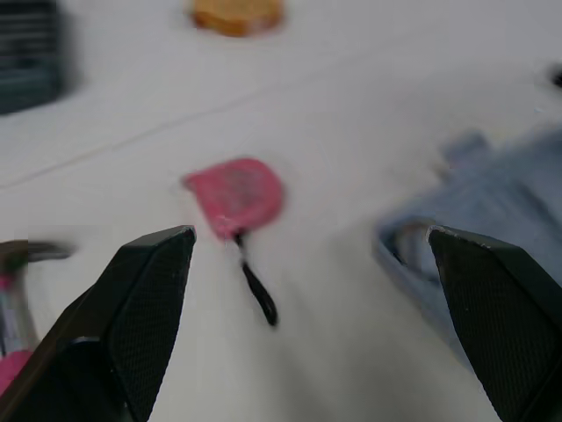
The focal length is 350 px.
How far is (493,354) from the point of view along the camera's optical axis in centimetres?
7.1

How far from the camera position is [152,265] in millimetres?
71

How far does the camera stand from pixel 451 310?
0.293 ft

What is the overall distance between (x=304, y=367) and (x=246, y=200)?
4.34 inches

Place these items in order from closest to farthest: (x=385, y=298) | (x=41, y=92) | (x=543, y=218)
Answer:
(x=385, y=298) < (x=543, y=218) < (x=41, y=92)

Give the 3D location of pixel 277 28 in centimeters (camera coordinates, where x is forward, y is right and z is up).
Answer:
(41.3, -0.7, 21.9)

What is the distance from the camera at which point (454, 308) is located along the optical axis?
0.286 ft

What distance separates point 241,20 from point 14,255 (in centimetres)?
33.3

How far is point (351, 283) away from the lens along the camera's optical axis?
0.204 metres

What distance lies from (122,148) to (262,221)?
0.467 ft

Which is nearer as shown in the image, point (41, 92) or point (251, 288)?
point (251, 288)

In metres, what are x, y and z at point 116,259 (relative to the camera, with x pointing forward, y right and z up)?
(0.071, -0.035, -0.011)

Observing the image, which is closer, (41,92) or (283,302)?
(283,302)

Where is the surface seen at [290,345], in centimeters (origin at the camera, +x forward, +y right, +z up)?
(18.3, 0.4, -7.3)

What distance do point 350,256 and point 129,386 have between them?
0.555 feet

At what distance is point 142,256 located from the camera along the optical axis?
7.1 centimetres

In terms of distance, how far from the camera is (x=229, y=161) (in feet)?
0.823

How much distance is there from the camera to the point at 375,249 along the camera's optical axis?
21.1cm

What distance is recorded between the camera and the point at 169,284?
80mm

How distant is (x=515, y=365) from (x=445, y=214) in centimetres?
17.5

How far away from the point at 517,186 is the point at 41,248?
327 millimetres

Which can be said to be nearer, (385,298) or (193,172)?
(385,298)

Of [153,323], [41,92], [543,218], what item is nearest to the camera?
[153,323]
